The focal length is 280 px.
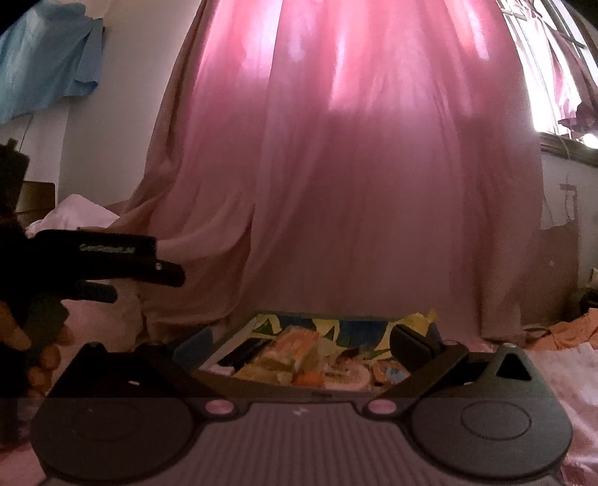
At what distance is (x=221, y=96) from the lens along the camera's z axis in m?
0.572

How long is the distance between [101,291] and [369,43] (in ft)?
2.491

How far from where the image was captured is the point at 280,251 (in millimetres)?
615

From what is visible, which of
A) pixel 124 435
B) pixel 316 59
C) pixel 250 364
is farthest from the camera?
pixel 316 59

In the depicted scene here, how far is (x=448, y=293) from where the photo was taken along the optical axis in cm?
57.6

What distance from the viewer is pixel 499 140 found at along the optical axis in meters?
0.501

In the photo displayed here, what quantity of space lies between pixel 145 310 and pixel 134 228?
190mm

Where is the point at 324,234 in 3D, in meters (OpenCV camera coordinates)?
(0.051, -0.055, 0.601)

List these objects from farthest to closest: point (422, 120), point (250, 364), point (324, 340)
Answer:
point (422, 120), point (324, 340), point (250, 364)

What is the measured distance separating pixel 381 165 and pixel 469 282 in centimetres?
35.2

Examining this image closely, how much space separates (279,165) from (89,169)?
0.878m

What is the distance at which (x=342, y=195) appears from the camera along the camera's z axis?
1.936ft

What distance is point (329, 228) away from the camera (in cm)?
59.8

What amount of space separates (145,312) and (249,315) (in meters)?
0.211

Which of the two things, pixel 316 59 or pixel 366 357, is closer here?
pixel 366 357

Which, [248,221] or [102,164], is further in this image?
[102,164]

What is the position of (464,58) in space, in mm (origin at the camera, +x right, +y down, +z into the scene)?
(473, -583, 533)

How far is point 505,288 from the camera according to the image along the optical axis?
0.521m

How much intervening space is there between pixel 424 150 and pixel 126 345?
28.05 inches

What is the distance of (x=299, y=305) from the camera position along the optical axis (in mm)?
599

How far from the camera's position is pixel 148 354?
7.7 centimetres

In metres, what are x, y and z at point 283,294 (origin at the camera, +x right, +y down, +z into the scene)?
(-0.038, 0.076, 0.606)
